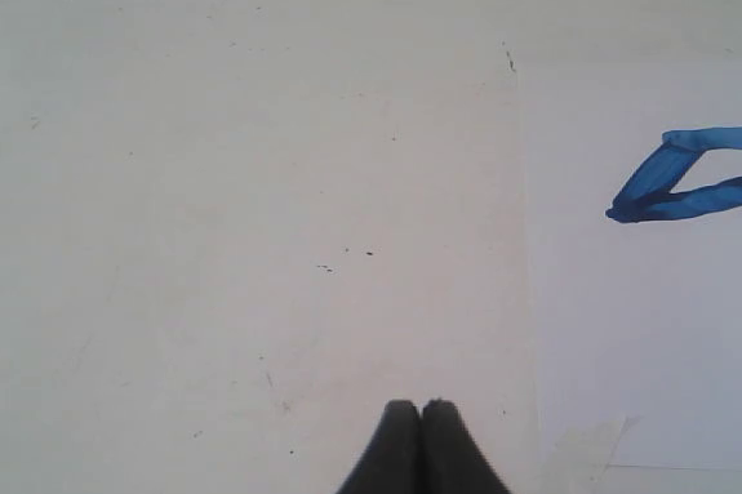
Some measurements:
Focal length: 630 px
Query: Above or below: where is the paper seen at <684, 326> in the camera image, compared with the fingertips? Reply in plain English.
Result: In the camera image, the paper seen at <684, 326> is above the fingertips.
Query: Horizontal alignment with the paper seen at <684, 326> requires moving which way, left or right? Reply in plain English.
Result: The paper seen at <684, 326> is positioned to the gripper's right.
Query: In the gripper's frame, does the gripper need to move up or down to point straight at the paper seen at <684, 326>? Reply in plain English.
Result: In the gripper's own frame, pointing straight at the paper seen at <684, 326> requires the gripper to move down.
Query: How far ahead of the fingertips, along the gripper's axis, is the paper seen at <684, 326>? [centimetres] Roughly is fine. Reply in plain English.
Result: The gripper's remaining advance to be level with the paper seen at <684, 326> is 16 centimeters.
